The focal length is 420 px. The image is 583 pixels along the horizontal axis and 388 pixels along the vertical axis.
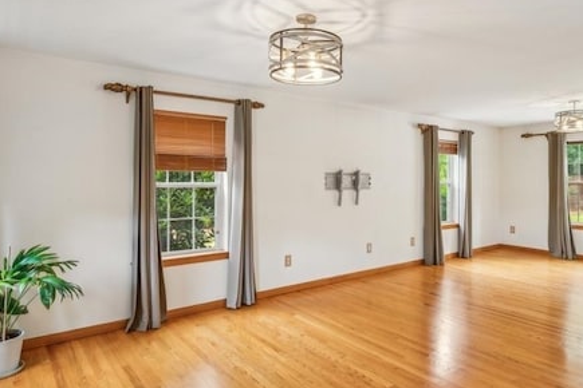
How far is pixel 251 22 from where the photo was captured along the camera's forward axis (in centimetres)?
268

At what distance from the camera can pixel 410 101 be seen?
5.24 m

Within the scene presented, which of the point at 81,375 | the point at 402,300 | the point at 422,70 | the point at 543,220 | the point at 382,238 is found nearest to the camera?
the point at 81,375

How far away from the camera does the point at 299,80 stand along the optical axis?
8.98 ft

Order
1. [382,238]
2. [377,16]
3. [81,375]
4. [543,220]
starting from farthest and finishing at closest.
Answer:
[543,220], [382,238], [81,375], [377,16]

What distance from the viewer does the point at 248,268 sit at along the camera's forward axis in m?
4.53

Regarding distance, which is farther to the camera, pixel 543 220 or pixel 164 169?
pixel 543 220

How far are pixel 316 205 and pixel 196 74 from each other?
2128mm

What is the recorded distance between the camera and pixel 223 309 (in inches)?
176

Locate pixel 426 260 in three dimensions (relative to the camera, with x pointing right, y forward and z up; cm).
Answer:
(214, 643, -104)

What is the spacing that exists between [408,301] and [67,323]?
10.8ft

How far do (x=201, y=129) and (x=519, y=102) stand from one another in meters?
3.95

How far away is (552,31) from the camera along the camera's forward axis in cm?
263

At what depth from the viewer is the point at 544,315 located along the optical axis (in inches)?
157

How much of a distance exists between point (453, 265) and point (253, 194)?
3.57 meters

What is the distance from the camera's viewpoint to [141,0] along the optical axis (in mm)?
2446

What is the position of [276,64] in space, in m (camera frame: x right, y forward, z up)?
(-0.08, 2.53, 0.78)

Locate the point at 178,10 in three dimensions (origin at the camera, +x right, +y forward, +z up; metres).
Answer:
(-0.66, 2.56, 1.11)

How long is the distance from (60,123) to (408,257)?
4828mm

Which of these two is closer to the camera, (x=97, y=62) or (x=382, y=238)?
(x=97, y=62)

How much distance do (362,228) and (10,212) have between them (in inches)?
154

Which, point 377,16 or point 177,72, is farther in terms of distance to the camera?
point 177,72

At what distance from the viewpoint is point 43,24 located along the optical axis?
293 centimetres
